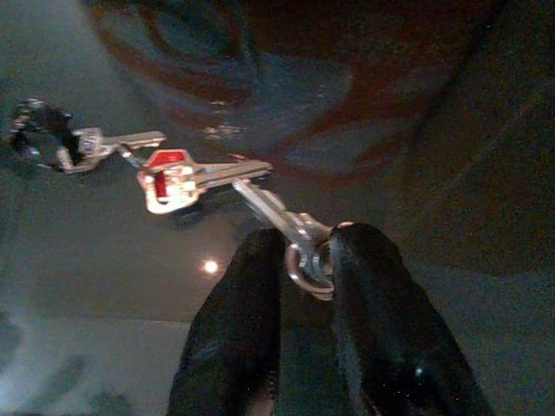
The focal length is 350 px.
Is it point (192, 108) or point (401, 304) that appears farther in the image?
point (192, 108)

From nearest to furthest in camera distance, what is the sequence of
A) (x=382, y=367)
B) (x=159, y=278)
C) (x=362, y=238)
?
(x=382, y=367) → (x=362, y=238) → (x=159, y=278)

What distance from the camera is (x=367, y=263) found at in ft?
0.246

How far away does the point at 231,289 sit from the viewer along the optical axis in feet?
0.231

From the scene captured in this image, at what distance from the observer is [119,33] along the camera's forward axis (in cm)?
17.9

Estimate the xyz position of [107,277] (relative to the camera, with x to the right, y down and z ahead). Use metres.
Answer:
(-0.069, 0.030, 0.141)

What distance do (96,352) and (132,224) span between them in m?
0.051

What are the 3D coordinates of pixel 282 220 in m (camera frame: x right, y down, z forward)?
(0.001, 0.005, 0.115)

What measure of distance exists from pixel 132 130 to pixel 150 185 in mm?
37

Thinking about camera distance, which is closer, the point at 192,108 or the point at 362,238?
the point at 362,238

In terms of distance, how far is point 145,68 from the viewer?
0.169 m

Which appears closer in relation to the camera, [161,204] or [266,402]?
[266,402]

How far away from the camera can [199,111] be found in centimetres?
15.6

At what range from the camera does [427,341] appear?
0.061 metres

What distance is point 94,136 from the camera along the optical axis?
0.518 feet

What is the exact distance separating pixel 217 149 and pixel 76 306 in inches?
3.39

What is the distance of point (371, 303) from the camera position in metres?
0.067

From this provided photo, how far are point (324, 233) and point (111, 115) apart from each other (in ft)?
0.392

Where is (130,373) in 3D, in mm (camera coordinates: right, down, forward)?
(-55, 63, 130)

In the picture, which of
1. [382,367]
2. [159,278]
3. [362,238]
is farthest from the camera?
[159,278]

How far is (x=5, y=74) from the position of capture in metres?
0.185

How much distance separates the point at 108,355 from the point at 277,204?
8.8 cm

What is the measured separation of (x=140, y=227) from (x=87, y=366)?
5.6cm
